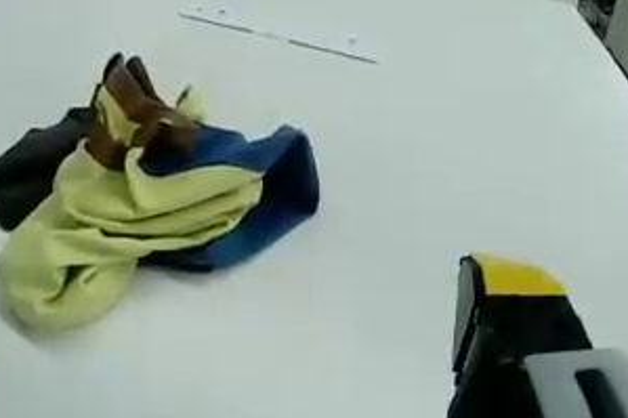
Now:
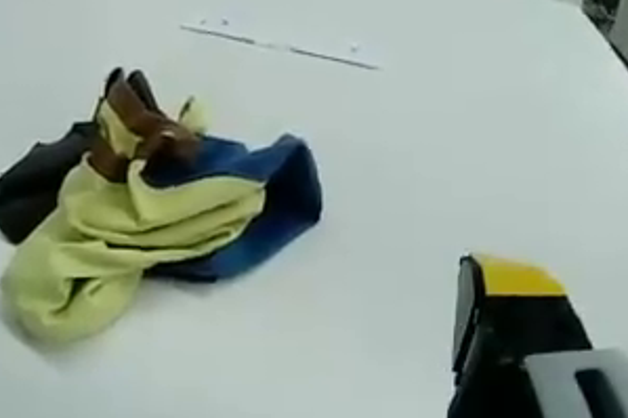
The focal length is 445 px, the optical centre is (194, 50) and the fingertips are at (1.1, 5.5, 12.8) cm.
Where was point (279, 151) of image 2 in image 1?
[278, 141]
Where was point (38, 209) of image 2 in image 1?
[32, 195]
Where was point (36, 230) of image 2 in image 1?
[30, 216]
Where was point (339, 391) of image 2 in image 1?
[336, 383]
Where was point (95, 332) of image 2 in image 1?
[89, 321]
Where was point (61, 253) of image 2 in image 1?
[56, 240]
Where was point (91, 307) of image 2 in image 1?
[85, 296]
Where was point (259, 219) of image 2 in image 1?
[256, 209]
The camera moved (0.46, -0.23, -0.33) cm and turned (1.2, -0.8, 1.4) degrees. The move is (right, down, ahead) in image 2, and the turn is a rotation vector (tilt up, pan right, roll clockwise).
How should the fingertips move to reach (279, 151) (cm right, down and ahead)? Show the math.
Same point in image 1: (278, 141)
Lens distortion: small
With the camera's turn undone = (278, 141) rotated by (-1.2, 0.8, -1.4) degrees = (287, 149)
Parallax in x = 287 − 279 = 8 px, too small to triangulate
Depth by eye ≈ 30.0 cm
Right of the camera ≈ 5.9 cm
Down from the camera ≈ 7.0 cm
From the fingertips = (right, down, depth) − fingertips = (5.9, 7.0, 30.0) − (1.1, 5.5, 12.8) = (4.8, 1.5, 17.2) cm
Between the fingers? no
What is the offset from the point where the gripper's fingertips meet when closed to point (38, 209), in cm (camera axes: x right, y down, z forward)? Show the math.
Same point in image 1: (32, 195)
Lens distortion: too large to triangulate
Depth by eye ≈ 31.0 cm
Right of the camera ≈ -11.9 cm
Down from the camera ≈ 12.1 cm
From the fingertips = (right, down, depth) − fingertips = (-11.9, 12.1, 31.0) − (1.1, 5.5, 12.8) = (-13.0, 6.6, 18.2) cm
Between the fingers? no
